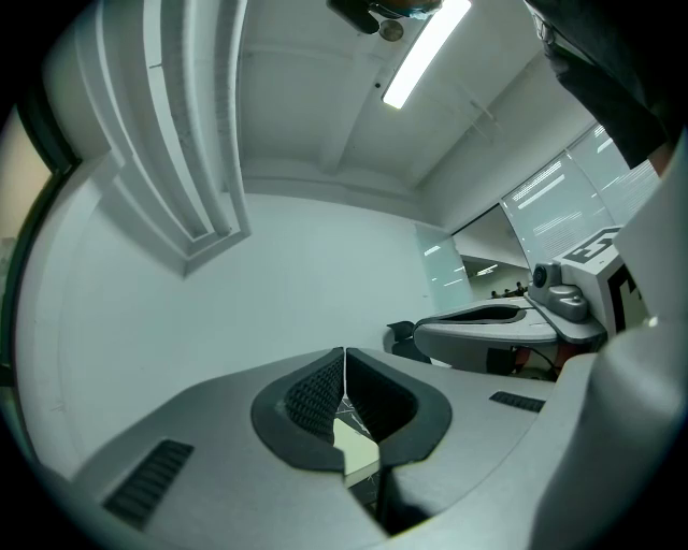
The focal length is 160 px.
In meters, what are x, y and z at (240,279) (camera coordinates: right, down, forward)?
(-0.871, 0.074, 1.218)

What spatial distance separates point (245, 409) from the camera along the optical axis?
0.042m

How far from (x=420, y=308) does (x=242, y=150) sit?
3081 mm

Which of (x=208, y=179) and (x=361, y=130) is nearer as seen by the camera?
(x=208, y=179)

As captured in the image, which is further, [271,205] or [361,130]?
[361,130]

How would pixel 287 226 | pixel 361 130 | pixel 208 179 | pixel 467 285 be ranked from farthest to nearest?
pixel 467 285 > pixel 361 130 > pixel 287 226 > pixel 208 179

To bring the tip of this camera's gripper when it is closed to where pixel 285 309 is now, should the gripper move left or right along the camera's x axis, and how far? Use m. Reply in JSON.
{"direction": "left", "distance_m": 0.495}

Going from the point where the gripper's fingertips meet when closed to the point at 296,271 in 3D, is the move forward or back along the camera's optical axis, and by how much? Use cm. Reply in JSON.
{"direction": "forward", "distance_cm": 131.2}

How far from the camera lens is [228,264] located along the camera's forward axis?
48.12 inches

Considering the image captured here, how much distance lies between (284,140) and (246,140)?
508mm

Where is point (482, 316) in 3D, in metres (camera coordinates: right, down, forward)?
(0.130, 0.043, 0.124)

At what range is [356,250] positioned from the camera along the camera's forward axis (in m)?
1.742

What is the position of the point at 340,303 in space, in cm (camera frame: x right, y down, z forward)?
(-4.2, 29.7, 146.1)

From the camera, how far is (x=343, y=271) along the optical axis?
1.593m

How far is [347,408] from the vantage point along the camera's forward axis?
78.5cm

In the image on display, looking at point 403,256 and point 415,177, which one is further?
point 415,177

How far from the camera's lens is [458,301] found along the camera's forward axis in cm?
205.4

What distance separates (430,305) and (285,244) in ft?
5.868

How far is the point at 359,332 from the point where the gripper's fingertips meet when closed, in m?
1.411

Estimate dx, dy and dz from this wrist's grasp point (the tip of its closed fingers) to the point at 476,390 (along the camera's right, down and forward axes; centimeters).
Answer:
(4.1, -0.9, -6.7)

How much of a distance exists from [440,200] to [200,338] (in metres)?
3.851

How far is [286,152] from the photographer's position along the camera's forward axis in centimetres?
196.5

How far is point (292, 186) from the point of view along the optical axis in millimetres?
1954

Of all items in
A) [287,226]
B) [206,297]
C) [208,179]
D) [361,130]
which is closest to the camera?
[208,179]

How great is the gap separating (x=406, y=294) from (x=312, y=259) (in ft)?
3.644

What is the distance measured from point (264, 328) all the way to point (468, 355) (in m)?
1.342

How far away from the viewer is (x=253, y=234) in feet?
4.589
